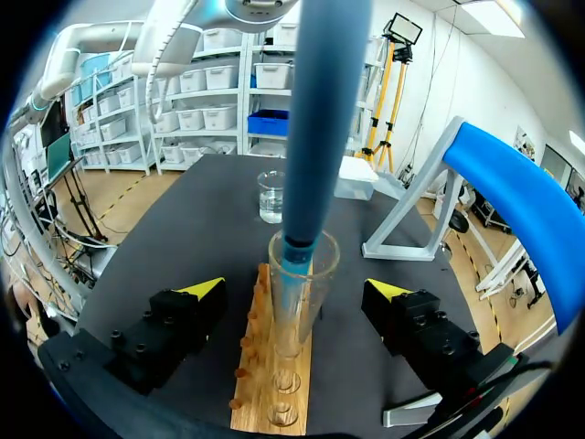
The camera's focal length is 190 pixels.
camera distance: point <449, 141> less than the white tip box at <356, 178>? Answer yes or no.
yes

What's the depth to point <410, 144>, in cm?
approx. 204.7 cm

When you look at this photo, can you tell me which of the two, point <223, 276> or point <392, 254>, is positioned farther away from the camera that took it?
point <392, 254>

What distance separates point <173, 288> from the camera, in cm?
approx. 23.0 cm

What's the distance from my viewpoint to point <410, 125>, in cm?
approx. 191.2 cm

